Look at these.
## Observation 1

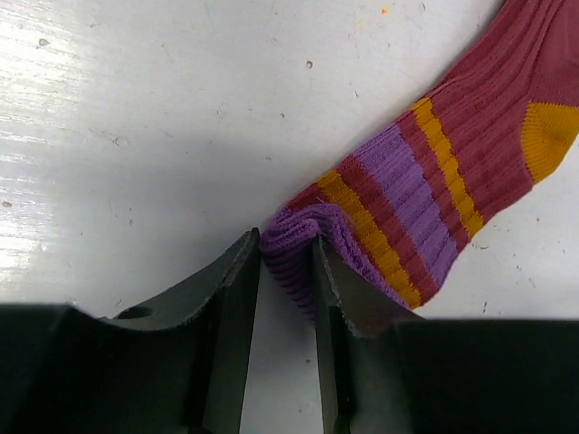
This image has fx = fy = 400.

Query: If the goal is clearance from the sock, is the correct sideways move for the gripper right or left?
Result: left
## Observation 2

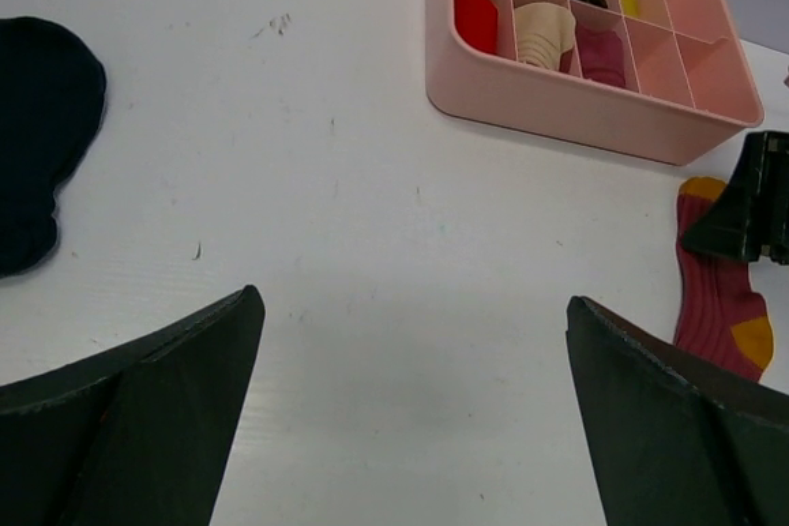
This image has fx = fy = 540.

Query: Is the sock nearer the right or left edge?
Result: left
